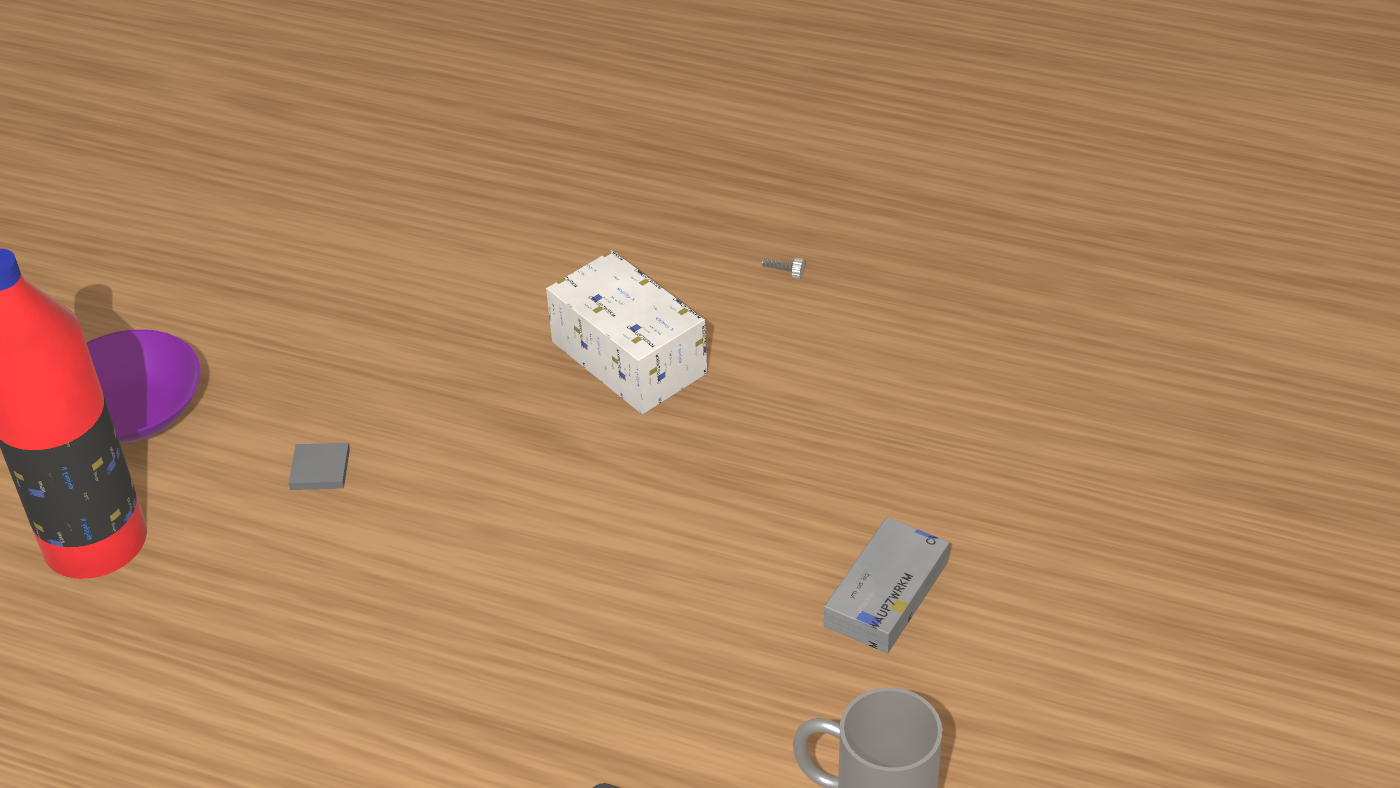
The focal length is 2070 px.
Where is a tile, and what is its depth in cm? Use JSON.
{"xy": [319, 466], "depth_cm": 179.1}
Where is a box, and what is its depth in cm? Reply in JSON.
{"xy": [627, 331], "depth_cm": 181.4}
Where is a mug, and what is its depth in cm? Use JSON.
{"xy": [879, 741], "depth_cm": 151.3}
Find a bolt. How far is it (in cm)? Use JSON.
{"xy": [792, 267], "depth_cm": 194.5}
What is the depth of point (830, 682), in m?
1.619
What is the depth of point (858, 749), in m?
1.509
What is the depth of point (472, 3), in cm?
230.1
